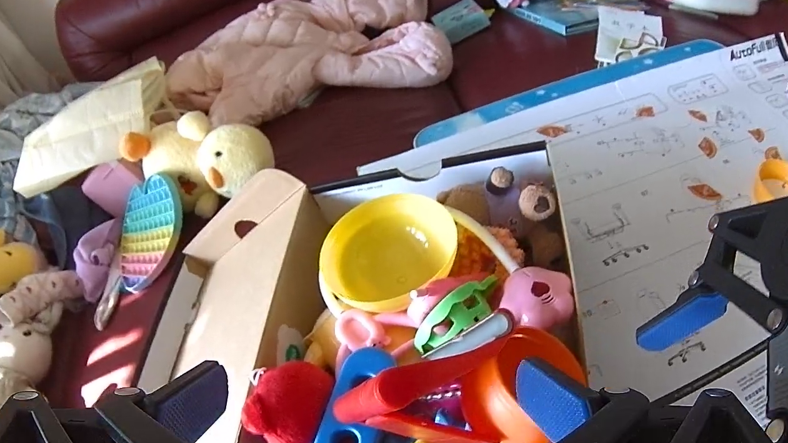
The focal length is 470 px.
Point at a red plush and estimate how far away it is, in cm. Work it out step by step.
Pixel: (287, 408)
Edges: (246, 398), (319, 426)
Span in the image = √((319 − 246)² + (426 − 398)²) = 78 px
Real span ≈ 5.0 cm
Distance = focal length × real span ÷ span in the image = 470 × 5.0 ÷ 78 = 30.1 cm
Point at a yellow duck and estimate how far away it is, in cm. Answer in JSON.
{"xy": [210, 153], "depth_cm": 60.7}
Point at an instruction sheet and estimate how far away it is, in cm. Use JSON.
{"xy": [686, 177], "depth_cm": 44.6}
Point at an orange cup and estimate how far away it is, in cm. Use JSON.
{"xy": [498, 390], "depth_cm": 21.9}
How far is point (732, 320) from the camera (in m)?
0.328
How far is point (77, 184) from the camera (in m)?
0.764
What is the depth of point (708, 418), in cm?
7.3
